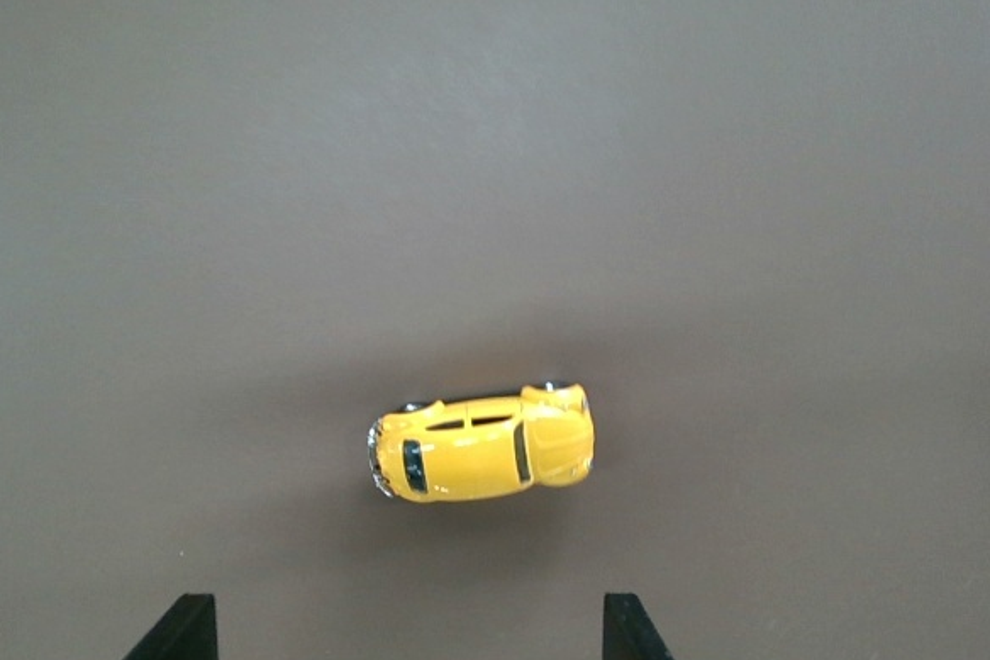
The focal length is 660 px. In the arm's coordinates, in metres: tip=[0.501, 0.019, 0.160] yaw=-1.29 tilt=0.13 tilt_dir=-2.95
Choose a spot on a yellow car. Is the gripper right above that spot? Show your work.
Yellow car: at (487, 447)
Spot straight below the gripper: (433, 424)
Gap right in the image ≈ 0.025 m
Gap up in the image ≈ -0.008 m
Image right, in the arm's axes = (cos(yaw), sin(yaw)) = (cos(-1.29), sin(-1.29)) = (0.277, -0.961)
Image up, in the arm's axes = (-sin(yaw), cos(yaw)) = (0.961, 0.277)
Move = gap right × image right + gap up × image up = 0.025 × (0.277, -0.961) + (-0.008) × (0.961, 0.277) = (-0.001, -0.026) m
Target = tip + move = (0.501, 0.019) + (-0.001, -0.026) = (0.500, -0.007) m
Distance to move = √((-0.001)² + (-0.026)²) = 0.026 m
Lined up (within 0.02 m)? 0.026 ≥ 0.02, so no
